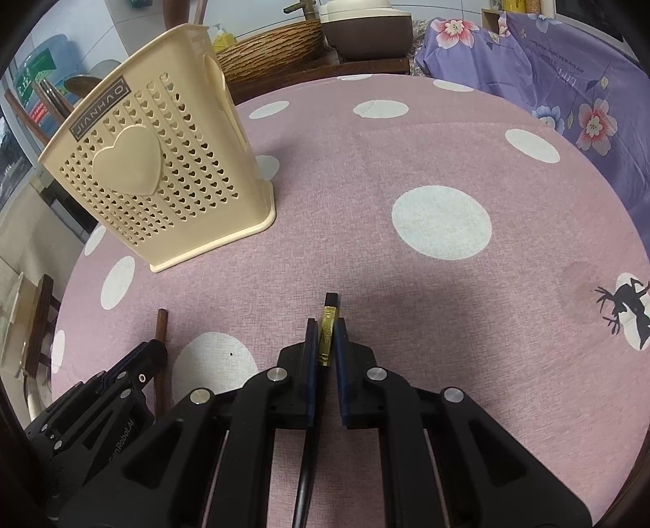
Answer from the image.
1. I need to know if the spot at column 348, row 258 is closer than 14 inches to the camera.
Yes
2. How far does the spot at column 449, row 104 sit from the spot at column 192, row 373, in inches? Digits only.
15.6
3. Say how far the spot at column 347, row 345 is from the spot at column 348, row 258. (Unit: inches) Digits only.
2.7
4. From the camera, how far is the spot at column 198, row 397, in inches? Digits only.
2.5
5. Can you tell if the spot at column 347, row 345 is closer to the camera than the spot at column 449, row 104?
Yes
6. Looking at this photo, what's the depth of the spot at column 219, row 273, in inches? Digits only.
6.9
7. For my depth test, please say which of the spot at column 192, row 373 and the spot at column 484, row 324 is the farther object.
spot at column 192, row 373
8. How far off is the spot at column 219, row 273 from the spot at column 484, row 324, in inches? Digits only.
7.0
